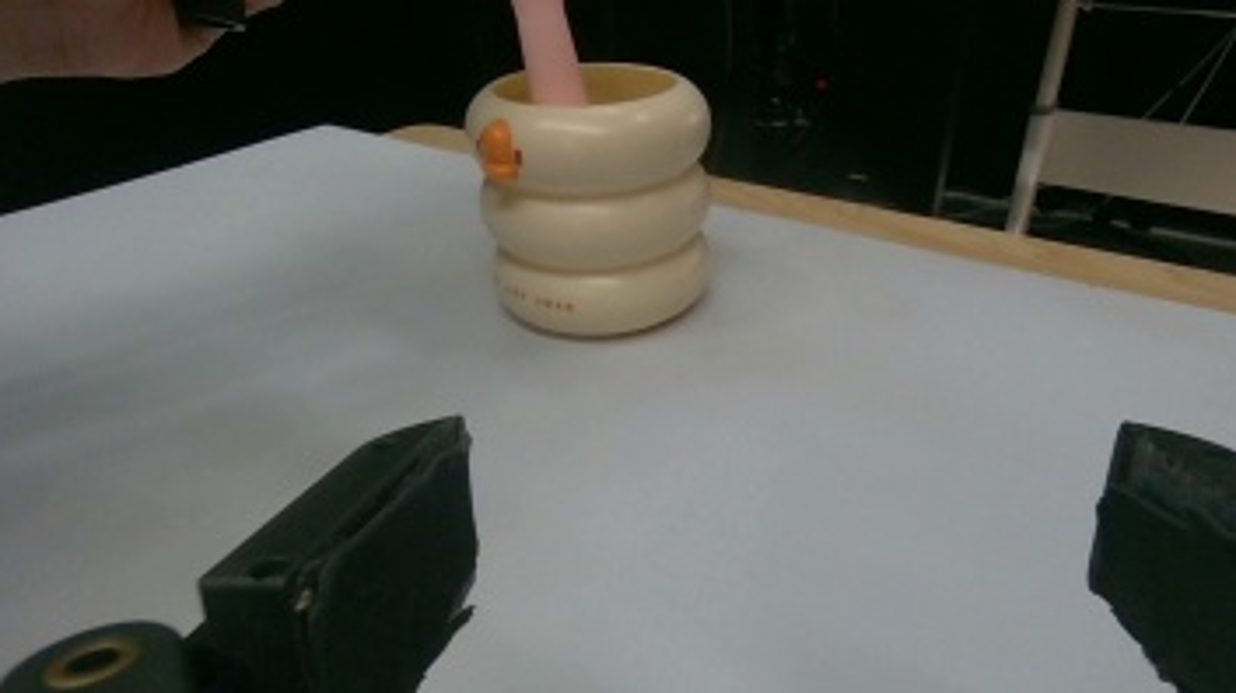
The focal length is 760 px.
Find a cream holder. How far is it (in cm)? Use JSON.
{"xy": [596, 180], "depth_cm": 29.5}
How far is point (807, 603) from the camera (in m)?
0.219
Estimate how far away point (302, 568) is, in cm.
6.2
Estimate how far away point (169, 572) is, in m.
0.231
